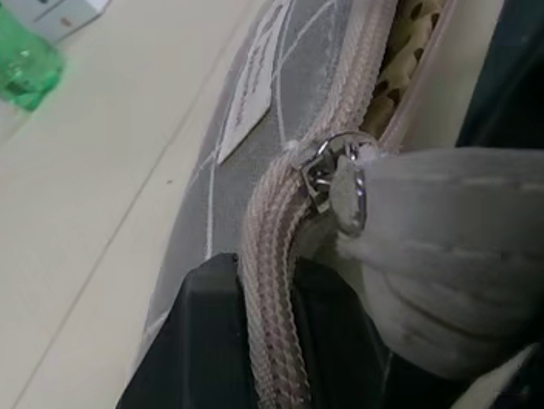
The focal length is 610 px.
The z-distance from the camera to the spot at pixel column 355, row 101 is 9.1 centimeters.
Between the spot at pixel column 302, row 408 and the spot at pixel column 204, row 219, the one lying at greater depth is the spot at pixel column 204, row 219.
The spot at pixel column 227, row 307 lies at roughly 6.8 centimeters from the camera.
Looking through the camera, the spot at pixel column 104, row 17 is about 48.7 centimeters away.
